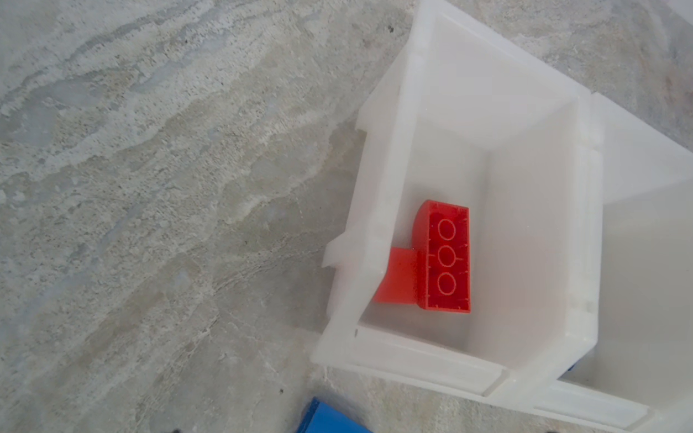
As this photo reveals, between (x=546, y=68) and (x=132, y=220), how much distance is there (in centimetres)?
24.0

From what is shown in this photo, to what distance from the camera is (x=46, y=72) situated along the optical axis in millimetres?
199

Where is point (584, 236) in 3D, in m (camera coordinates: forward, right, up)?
(0.193, 0.128, -0.010)

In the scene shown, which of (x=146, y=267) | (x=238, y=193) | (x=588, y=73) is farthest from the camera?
(x=588, y=73)

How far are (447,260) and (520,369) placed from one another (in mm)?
70

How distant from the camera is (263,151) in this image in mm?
227

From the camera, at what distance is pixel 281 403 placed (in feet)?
0.65

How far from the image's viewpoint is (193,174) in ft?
0.69

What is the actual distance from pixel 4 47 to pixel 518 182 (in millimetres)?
293

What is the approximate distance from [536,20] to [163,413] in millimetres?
404

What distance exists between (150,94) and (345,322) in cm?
15.9

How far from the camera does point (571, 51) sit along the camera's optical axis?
0.35 meters

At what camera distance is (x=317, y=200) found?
232 mm

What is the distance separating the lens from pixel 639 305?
25.9 cm

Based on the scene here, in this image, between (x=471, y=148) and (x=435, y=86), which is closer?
(x=435, y=86)

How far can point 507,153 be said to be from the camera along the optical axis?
26.3cm

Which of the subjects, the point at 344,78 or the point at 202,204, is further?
the point at 344,78

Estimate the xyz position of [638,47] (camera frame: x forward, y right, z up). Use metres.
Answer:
(0.392, 0.311, 0.168)

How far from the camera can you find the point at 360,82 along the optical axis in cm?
26.2

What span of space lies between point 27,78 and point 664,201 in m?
0.40

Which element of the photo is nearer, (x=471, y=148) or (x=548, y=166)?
(x=548, y=166)

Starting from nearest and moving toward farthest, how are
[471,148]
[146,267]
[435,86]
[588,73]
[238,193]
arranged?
1. [146,267]
2. [238,193]
3. [435,86]
4. [471,148]
5. [588,73]

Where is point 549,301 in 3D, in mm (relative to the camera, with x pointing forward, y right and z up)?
(190, 107, -42)
